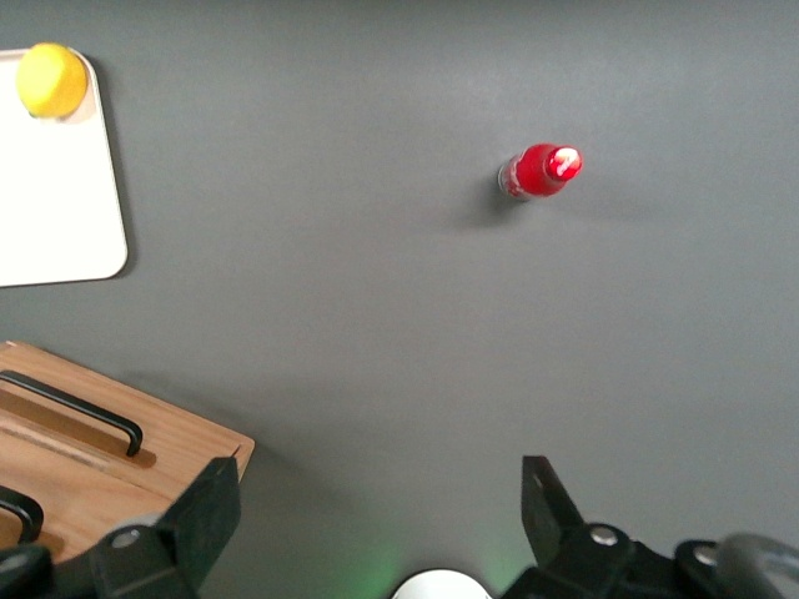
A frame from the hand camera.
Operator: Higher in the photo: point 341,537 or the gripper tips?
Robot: The gripper tips.
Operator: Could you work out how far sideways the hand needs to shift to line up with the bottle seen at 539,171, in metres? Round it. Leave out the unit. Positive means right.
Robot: +0.13
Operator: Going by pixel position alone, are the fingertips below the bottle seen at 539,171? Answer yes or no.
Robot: Yes.
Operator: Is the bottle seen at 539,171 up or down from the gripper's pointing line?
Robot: up
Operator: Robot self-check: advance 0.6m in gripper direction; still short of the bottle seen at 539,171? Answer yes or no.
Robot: No.
